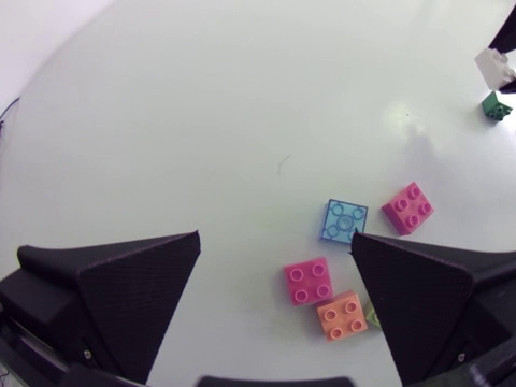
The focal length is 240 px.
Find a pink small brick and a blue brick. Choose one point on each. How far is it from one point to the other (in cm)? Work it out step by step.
Pink small brick: pixel (310, 288), depth ~ 15.9 cm
Blue brick: pixel (345, 214), depth ~ 17.4 cm
Difference across the image ~ 5.8 cm
Depth difference = 17.4 - 15.9 = 1.5 cm
Distance = sqrt(difference across the image**2 + depth difference**2) = sqrt(5.8**2 + 1.5**2) = 6.0 cm
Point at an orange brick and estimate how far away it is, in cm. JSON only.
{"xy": [341, 313], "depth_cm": 15.2}
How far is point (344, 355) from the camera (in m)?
0.16
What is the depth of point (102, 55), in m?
0.30
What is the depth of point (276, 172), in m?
0.21
